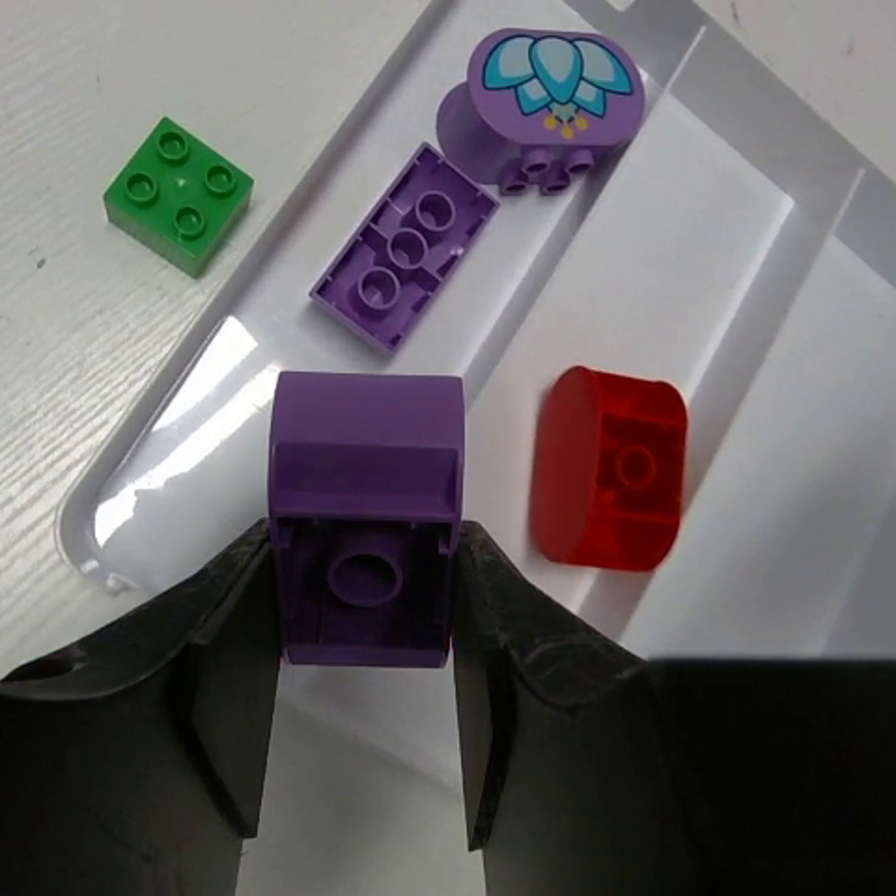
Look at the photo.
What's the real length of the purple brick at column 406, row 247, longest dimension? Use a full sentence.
Judging from the image, the purple brick at column 406, row 247 is about 62 millimeters long.
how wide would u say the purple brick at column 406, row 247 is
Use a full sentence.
For the purple brick at column 406, row 247, the width is 31 millimeters.
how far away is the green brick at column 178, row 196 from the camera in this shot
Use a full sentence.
The distance between the lens and the green brick at column 178, row 196 is 214 millimeters.
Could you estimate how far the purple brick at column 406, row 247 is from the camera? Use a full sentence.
The purple brick at column 406, row 247 has a depth from the camera of 232 millimeters.
